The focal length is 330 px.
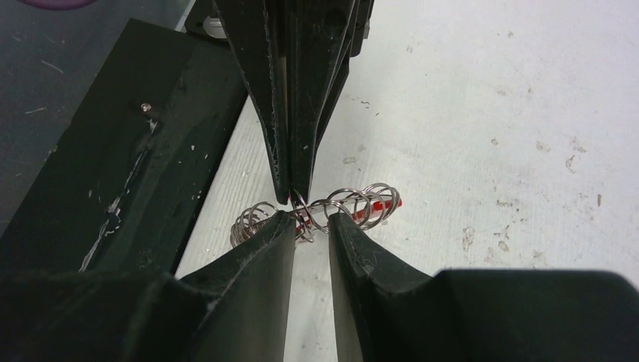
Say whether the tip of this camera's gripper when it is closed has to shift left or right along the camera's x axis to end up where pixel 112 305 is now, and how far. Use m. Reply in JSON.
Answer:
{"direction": "left", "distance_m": 0.017}

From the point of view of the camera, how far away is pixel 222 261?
0.291 feet

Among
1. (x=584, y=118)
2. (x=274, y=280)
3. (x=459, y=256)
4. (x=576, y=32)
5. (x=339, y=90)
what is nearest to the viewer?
(x=274, y=280)

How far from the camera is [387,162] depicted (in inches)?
11.81

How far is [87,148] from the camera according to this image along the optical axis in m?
0.279

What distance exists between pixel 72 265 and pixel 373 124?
0.277m

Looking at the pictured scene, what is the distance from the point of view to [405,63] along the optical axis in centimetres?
33.4

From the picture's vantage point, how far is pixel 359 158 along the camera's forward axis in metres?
0.299

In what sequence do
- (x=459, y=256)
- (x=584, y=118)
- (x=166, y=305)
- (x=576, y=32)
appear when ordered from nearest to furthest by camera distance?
(x=166, y=305)
(x=459, y=256)
(x=584, y=118)
(x=576, y=32)

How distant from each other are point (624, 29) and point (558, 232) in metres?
0.268

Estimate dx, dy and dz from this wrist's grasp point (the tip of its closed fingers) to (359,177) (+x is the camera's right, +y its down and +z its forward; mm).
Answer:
(40, -21, 144)

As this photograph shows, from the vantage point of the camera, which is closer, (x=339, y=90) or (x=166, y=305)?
(x=166, y=305)

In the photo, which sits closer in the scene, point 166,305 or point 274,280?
point 166,305

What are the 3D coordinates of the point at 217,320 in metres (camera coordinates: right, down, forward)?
(-0.015, 0.021, 0.049)

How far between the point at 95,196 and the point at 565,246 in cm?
40.9

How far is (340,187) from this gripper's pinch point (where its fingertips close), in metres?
0.142

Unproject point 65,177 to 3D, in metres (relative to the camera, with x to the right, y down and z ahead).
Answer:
(-0.211, -0.002, 0.271)

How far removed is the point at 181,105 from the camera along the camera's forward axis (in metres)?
0.299

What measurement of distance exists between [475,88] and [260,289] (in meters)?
0.335

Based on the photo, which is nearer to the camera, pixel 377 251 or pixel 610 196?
pixel 377 251

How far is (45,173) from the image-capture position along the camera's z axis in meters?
0.270

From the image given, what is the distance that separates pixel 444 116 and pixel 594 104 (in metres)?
0.167

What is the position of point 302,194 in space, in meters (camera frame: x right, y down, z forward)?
(-0.007, 0.007, 0.150)

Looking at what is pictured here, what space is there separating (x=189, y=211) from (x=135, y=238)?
46mm

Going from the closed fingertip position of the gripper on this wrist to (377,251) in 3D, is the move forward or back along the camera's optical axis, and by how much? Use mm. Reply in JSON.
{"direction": "back", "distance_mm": 54}

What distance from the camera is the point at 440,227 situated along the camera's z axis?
285mm

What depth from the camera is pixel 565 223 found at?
295mm
